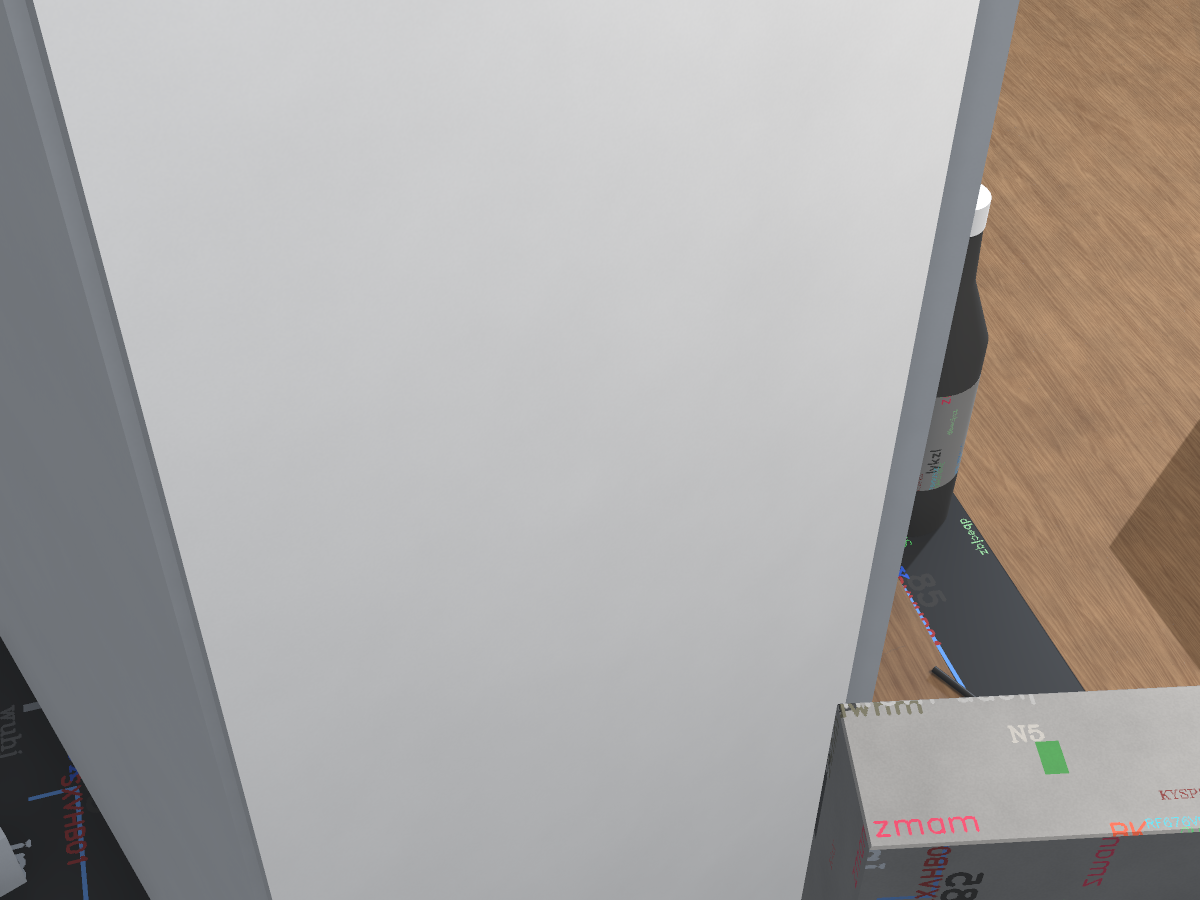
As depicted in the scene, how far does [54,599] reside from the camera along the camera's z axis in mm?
571

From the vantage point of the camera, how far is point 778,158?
0.392 metres

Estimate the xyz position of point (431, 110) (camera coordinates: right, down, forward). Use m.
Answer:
(-0.034, -0.069, 0.317)

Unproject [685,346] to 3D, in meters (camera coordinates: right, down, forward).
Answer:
(0.023, -0.027, 0.414)

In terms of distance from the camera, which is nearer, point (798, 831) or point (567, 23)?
point (567, 23)

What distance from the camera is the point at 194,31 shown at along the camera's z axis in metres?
0.275

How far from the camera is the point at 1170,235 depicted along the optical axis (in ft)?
7.260

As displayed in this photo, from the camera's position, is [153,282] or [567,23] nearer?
[153,282]

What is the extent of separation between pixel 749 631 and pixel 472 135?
251mm

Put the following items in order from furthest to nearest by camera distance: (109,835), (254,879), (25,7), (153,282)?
(109,835) → (254,879) → (153,282) → (25,7)

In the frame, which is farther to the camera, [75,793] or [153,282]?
[75,793]

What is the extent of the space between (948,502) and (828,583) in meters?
0.432

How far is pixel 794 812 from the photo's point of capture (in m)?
0.645

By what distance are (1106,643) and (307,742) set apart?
1414 millimetres

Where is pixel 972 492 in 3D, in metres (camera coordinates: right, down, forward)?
(0.440, 0.050, 1.841)

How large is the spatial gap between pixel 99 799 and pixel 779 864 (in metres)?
0.348

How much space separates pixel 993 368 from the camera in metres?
2.002

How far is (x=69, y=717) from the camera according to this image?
0.730 meters

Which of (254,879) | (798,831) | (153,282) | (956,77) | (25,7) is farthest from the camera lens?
(798,831)

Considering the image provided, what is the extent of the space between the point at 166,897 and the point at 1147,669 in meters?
1.231

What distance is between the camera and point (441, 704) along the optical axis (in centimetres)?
44.3

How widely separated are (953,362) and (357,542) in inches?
21.54

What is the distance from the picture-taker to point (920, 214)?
1.459 ft
